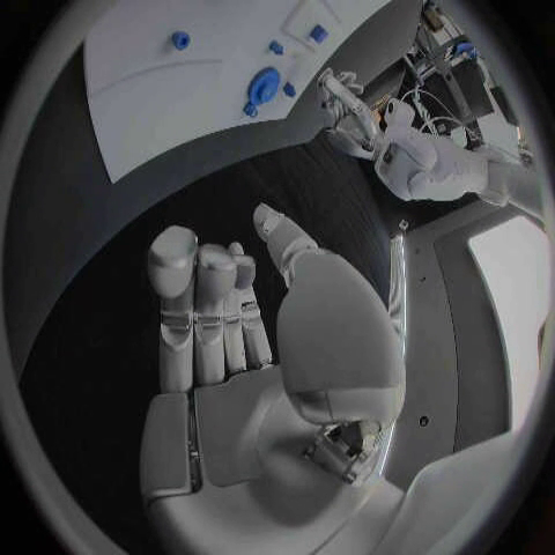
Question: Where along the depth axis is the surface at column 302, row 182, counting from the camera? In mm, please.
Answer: 1092 millimeters

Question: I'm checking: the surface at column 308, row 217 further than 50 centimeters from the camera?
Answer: yes

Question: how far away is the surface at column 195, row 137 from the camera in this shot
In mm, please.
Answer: 190 millimeters

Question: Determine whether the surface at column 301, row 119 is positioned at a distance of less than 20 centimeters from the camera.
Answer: no

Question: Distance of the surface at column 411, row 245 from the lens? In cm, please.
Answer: 188.1 centimeters

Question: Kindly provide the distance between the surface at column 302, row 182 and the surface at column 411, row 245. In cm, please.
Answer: 212.7 centimeters

